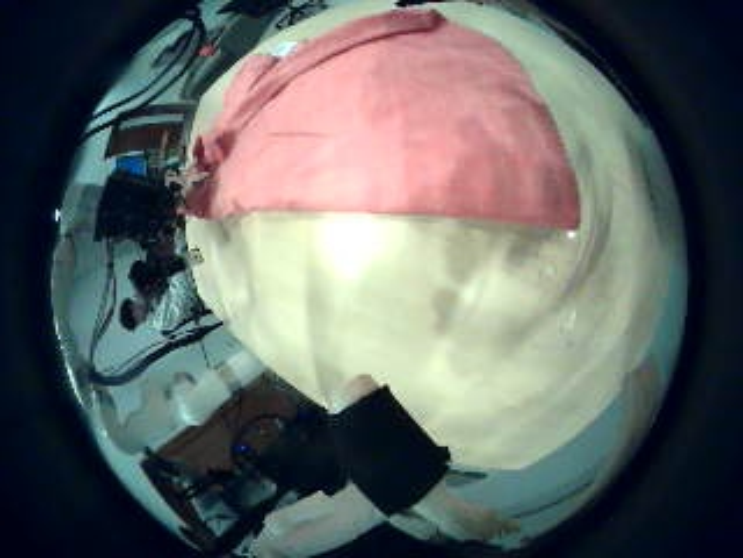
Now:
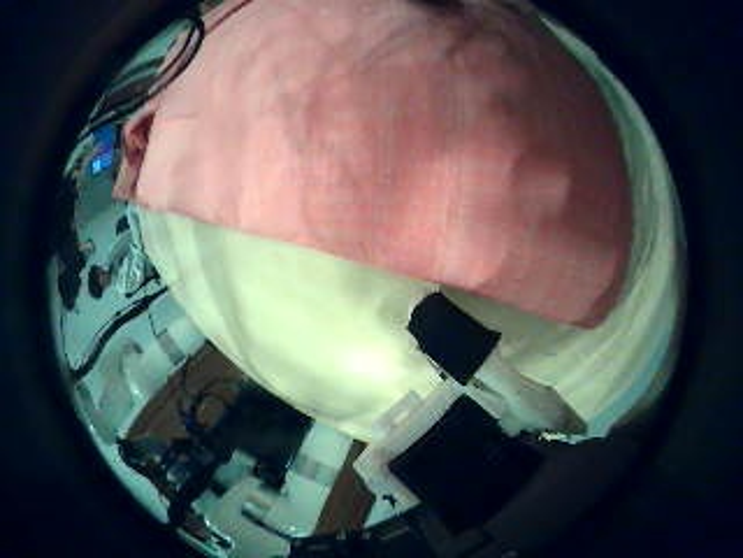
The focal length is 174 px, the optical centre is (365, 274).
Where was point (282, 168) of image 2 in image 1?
[403, 229]
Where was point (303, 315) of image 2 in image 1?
[406, 315]
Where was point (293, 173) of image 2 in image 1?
[411, 232]
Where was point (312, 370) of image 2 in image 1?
[401, 367]
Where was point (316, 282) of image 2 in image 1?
[421, 290]
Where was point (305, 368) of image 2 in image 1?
[394, 367]
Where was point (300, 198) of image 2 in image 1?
[415, 244]
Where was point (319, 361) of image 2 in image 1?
[410, 354]
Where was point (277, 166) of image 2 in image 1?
[400, 227]
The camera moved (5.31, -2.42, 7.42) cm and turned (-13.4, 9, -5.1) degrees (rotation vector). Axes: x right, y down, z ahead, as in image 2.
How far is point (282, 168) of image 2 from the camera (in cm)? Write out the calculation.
In image 1: (403, 229)
Lens distortion: too large to triangulate
Depth by eye ≈ 6.7 cm
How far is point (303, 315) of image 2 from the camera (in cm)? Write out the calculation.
In image 1: (406, 315)
Lens distortion: small
Corrected for the turn = (406, 315) rotated by (13.4, -9, 5.1) degrees = (375, 275)
Shift in x = 375 − 303 = 72 px
Pixels from centre = 375 − 365 = 10 px
Depth = (focal length × move right − pixels from centre × move ahead) ÷ shift = (174 × 5.31 − 10 × 7.42) ÷ 72 = (923.94 − 74.2) ÷ 72 = 849.74 ÷ 72 = 11.8 cm
